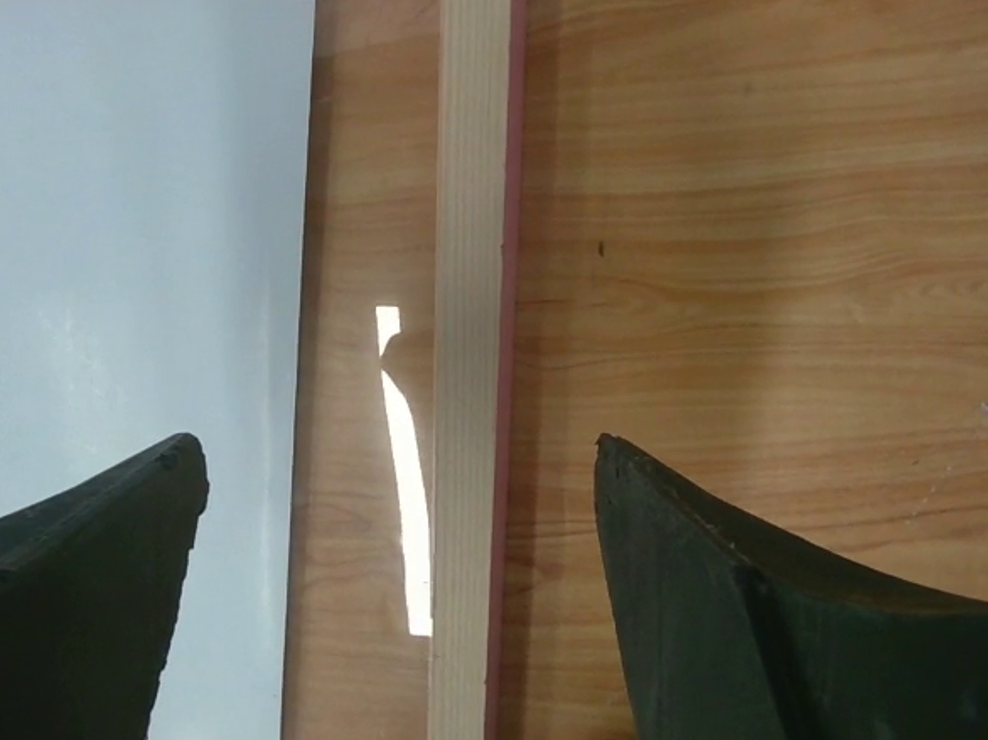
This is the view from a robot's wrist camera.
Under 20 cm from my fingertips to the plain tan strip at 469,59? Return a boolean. true
